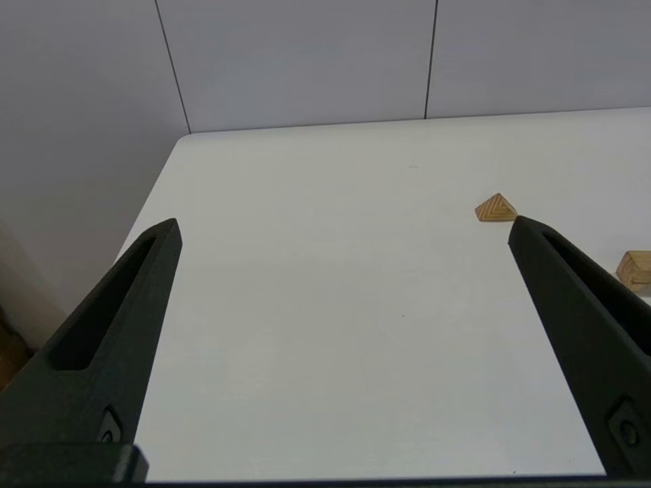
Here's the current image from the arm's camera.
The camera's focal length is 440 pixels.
Operator: In terms of distance from the camera, does pixel (186,383) exceed pixel (235,86)?
Robot: No
Operator: Camera-to-pixel (251,131) range? Report lengths in centimeters. Roughly is fine. Number only.
Robot: 73
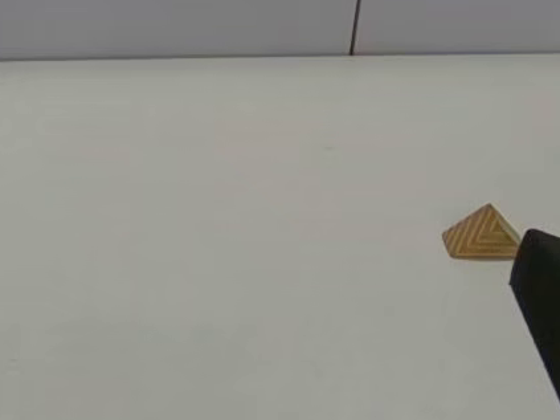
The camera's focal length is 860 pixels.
Operator: In terms of distance from the camera, does pixel (467,183) exceed pixel (514,62)?
Robot: No
Operator: Camera-to-pixel (179,131) range? Report lengths in centimeters. Roughly is fine. Number only.
Robot: 64
